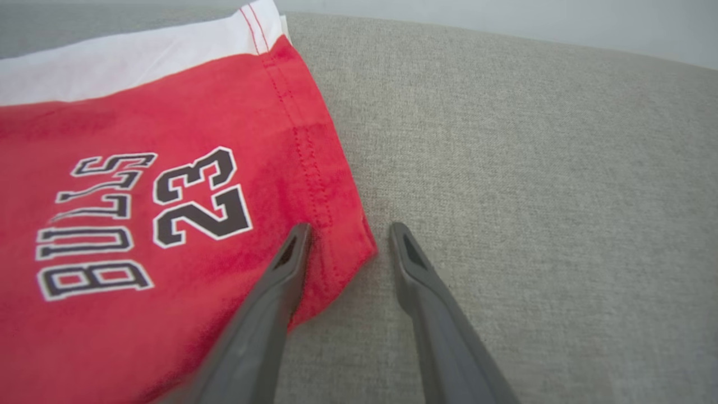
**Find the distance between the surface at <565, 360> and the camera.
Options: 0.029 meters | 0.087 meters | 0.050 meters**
0.087 meters

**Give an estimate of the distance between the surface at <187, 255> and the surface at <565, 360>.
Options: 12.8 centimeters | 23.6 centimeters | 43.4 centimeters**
12.8 centimeters

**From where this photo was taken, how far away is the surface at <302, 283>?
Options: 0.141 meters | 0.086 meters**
0.086 meters

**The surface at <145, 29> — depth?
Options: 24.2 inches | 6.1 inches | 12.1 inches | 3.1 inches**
6.1 inches

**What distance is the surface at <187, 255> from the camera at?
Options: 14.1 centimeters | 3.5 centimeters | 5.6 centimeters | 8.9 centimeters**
8.9 centimeters

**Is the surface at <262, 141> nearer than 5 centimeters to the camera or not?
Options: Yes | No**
No

